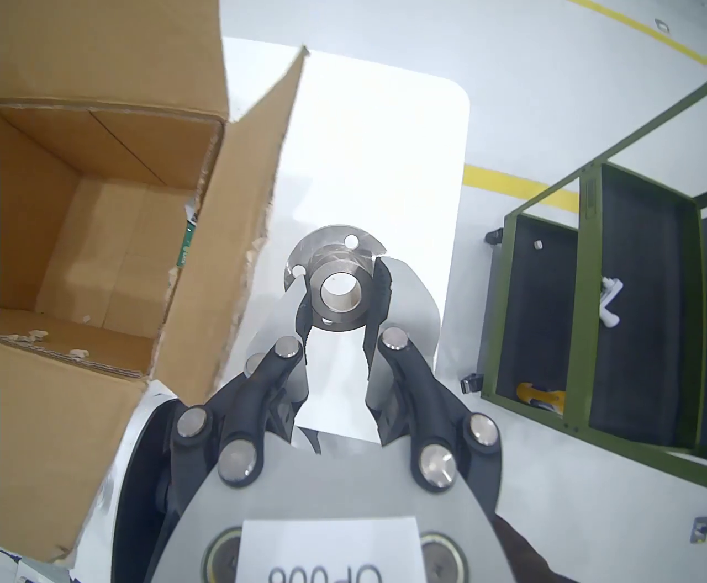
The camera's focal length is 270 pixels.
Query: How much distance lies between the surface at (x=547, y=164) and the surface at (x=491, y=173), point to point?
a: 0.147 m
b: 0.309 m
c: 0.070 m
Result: b
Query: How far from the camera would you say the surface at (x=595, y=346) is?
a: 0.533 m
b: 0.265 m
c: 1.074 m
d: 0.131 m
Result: a
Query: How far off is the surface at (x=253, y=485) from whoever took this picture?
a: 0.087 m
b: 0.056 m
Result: b
